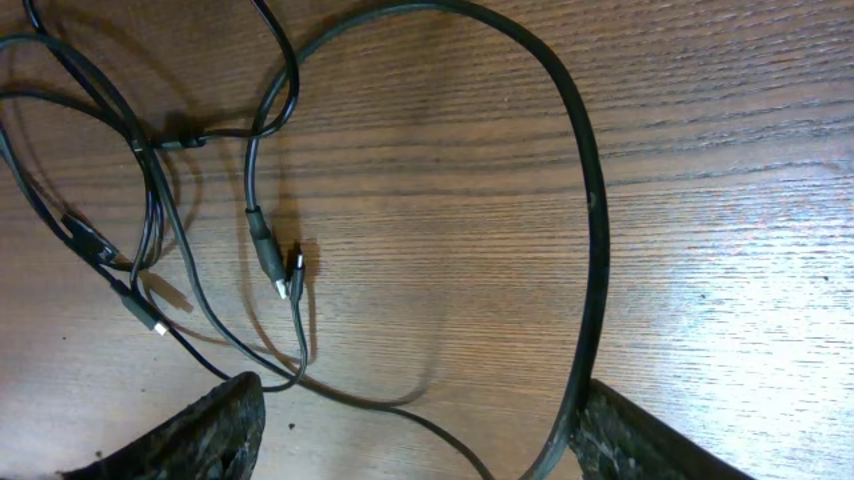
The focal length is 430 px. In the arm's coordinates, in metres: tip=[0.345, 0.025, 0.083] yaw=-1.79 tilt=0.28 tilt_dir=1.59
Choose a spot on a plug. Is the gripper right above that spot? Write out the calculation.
Plug: at (268, 252)
Spot straight below the gripper: (485, 222)
Error right in the image ≈ -0.098 m
Error up in the image ≈ -0.025 m
Image right, in the arm's axes = (cos(yaw), sin(yaw)) = (cos(-1.79), sin(-1.79)) = (-0.217, -0.976)
Image up, in the arm's axes = (-sin(yaw), cos(yaw)) = (0.976, -0.217)
Move = error right × image right + error up × image up = -0.098 × (-0.217, -0.976) + (-0.025) × (0.976, -0.217) = (-0.003, 0.101) m
Target = tip + move = (0.345, 0.025) + (-0.003, 0.101) = (0.342, 0.126) m
Distance to move = √((-0.003)² + 0.101²) = 0.101 m
Lined up (within 0.02 m)? 0.101 ≥ 0.02, so no
